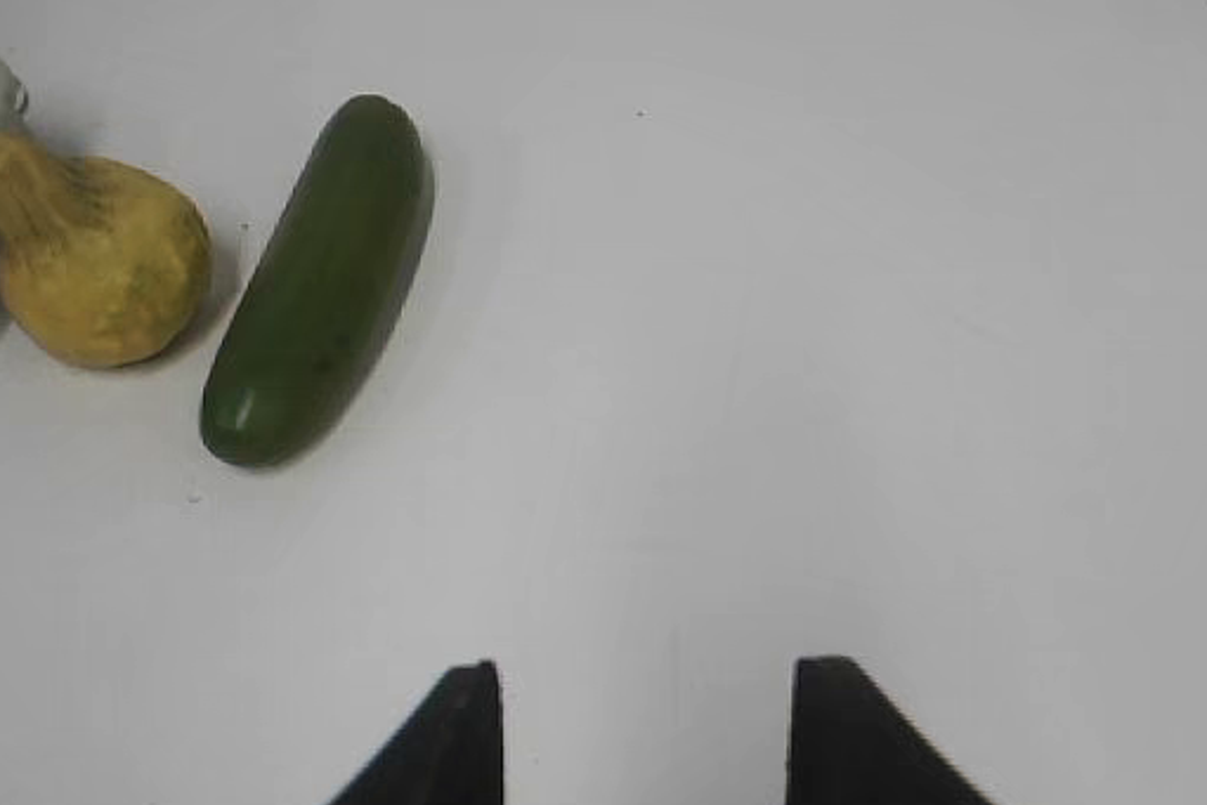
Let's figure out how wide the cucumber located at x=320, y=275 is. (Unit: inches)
2.1 in.
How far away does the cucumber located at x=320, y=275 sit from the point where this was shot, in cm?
41.7 cm.
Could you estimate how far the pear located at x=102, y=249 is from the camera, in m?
0.396 m.
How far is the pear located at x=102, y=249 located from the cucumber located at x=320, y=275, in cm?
7.0 cm.
